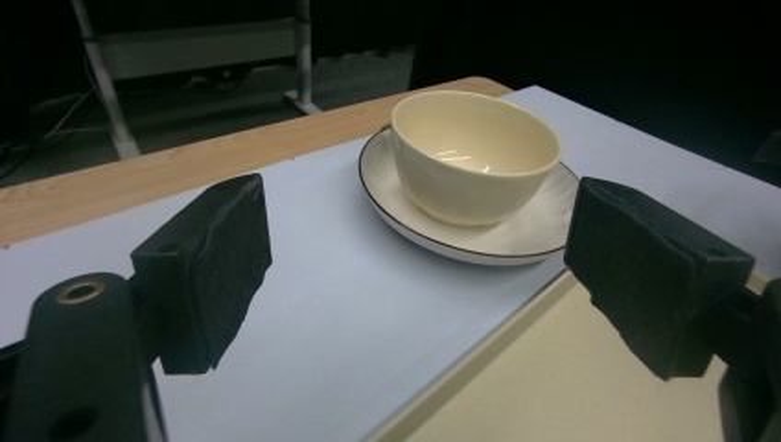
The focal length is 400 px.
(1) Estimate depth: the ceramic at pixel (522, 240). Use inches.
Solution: 11.7 inches
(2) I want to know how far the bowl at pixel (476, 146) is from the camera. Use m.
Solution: 0.343 meters
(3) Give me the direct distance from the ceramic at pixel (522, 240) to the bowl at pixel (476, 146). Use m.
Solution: 0.094 meters
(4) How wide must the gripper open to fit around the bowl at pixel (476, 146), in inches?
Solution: 4.4 inches
